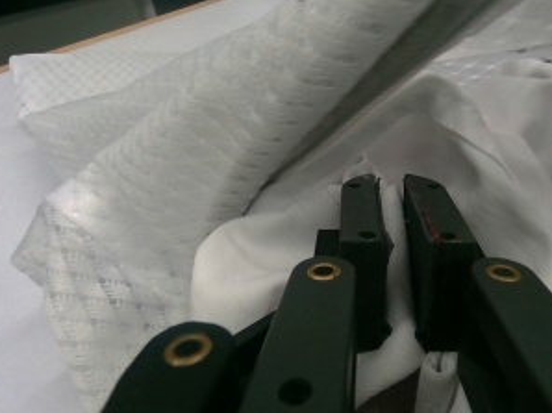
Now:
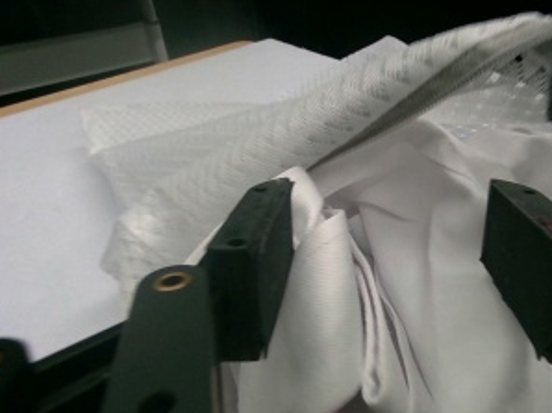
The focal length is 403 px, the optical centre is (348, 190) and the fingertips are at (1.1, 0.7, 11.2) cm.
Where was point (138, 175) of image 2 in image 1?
[77, 142]
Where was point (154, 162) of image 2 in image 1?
[98, 124]
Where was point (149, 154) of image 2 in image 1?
[92, 115]
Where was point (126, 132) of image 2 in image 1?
[67, 88]
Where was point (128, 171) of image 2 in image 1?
[66, 137]
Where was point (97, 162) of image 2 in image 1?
[30, 127]
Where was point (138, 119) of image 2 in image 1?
[82, 72]
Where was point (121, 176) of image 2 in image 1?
[57, 145]
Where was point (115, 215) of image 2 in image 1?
[45, 195]
